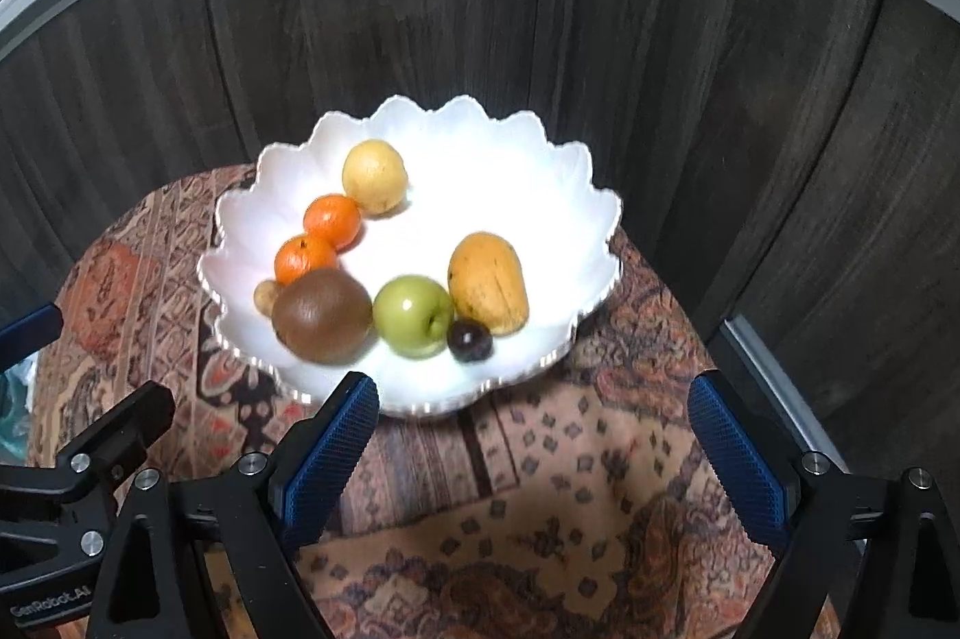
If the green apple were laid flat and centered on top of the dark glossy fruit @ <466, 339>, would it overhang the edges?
yes
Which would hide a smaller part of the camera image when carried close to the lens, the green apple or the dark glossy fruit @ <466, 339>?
the dark glossy fruit
